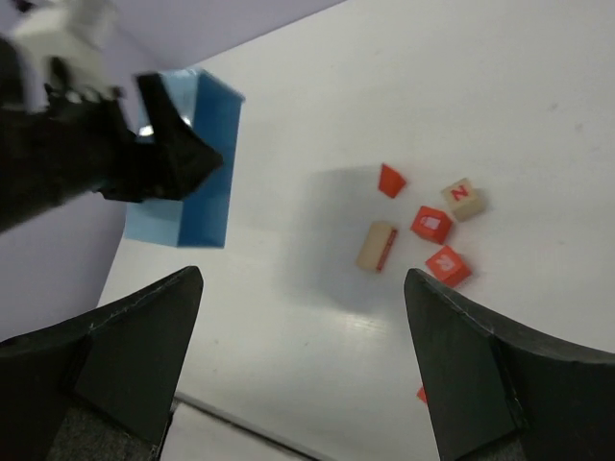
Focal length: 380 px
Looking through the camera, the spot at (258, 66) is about 0.74 m away.
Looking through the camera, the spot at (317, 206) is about 0.53 m away.
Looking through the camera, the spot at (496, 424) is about 0.07 m away.
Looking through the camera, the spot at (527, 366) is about 0.06 m away.
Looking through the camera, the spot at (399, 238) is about 0.44 m away.
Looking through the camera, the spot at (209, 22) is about 0.79 m away.
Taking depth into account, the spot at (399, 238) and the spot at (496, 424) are 0.38 m apart.
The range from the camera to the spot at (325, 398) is 0.43 m.
